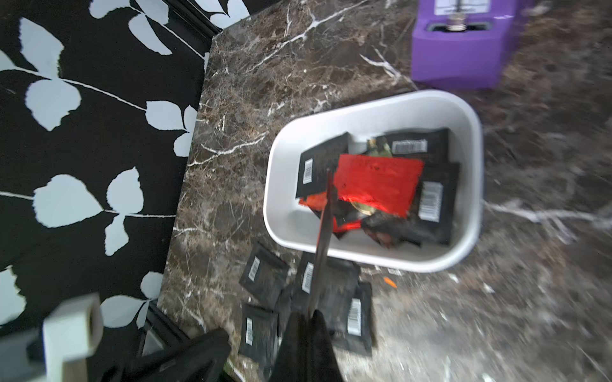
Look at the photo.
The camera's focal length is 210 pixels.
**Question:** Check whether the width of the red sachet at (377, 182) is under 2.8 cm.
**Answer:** No

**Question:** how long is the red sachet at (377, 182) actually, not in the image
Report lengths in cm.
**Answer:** 9.6 cm

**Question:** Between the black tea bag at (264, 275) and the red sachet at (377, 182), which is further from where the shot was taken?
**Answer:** The black tea bag

